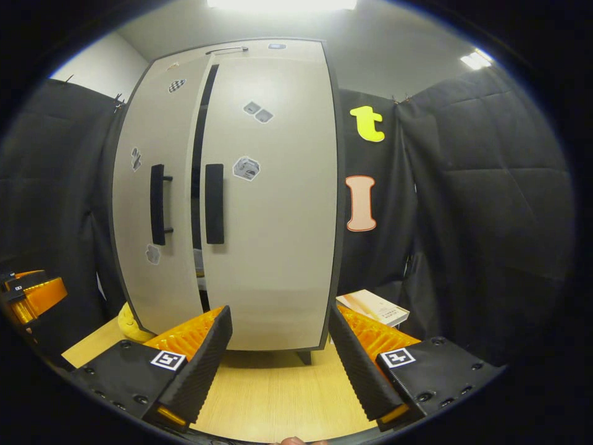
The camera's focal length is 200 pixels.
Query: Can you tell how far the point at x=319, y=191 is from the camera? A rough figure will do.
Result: 34 centimeters, roughly.
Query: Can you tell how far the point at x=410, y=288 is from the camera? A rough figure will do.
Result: 87 centimeters, roughly.
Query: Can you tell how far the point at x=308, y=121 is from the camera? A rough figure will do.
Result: 32 centimeters, roughly.
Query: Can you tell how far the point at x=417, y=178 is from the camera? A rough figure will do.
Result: 88 centimeters, roughly.
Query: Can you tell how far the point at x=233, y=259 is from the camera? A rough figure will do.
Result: 32 centimeters, roughly.
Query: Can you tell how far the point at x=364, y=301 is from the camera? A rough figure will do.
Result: 68 centimeters, roughly.
